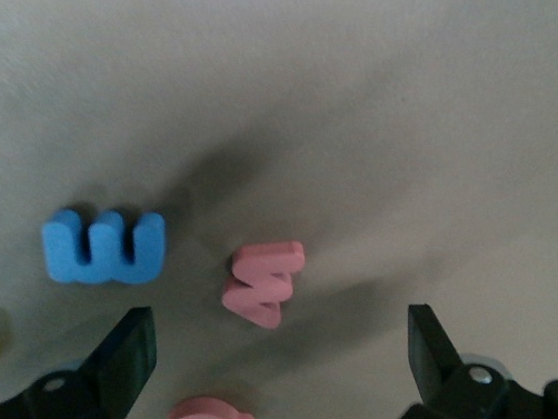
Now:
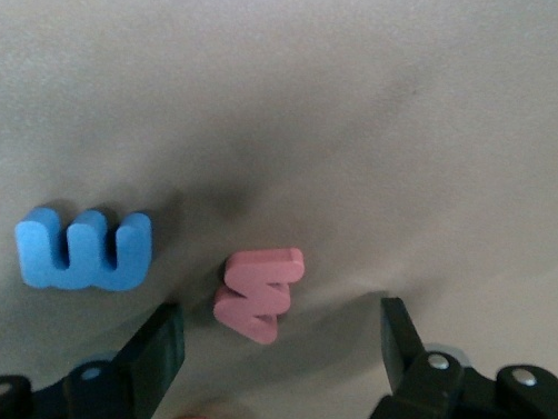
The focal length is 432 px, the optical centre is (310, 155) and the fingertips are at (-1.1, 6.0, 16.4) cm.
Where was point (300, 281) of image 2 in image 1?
[301, 270]
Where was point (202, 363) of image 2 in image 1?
[212, 348]
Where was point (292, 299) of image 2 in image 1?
[294, 287]
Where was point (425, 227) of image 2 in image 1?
[418, 215]
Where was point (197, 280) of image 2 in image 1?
[207, 272]
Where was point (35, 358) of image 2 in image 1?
[56, 346]
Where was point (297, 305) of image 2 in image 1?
[300, 290]
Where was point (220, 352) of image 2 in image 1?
[229, 337]
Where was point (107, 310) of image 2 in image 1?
[124, 301]
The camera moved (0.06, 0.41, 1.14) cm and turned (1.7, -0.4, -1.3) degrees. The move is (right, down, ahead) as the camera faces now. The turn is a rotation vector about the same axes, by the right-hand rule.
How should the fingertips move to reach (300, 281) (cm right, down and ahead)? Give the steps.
Same point in image 1: (301, 270)
Lens distortion: small
Without the rotation = (301, 270) rotated by (-1.7, 0.4, 1.3) degrees = (301, 284)
Disparity in y = 284 - 281 = 3 px, too small to triangulate
Estimated depth: about 14.9 cm
Right of the camera = (x - centre x) * depth / focal length = (300 - 310) * 14.9 / 432 = -0.3 cm
Down from the camera = (y - centre y) * depth / focal length = (281 - 155) * 14.9 / 432 = 4.3 cm
From the fingertips = (right, down, depth) - fingertips = (-0.3, 4.3, 14.9) - (-1.1, 6.0, 16.4) = (0.8, -1.7, -1.5) cm
Between the fingers? maybe
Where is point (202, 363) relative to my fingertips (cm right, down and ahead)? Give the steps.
Same point in image 1: (212, 348)
Lens distortion: small
Without the rotation = (212, 348) rotated by (-1.7, 0.4, 1.3) degrees = (209, 361)
Disparity in x = 209 - 202 = 7 px, too small to triangulate
Estimated depth: about 15.8 cm
Right of the camera = (x - centre x) * depth / focal length = (202 - 310) * 15.8 / 432 = -4.0 cm
Down from the camera = (y - centre y) * depth / focal length = (363 - 155) * 15.8 / 432 = 7.6 cm
From the fingertips = (right, down, depth) - fingertips = (-4.0, 7.6, 15.8) - (-1.1, 6.0, 16.4) = (-2.9, 1.6, -0.6) cm
Between the fingers? maybe
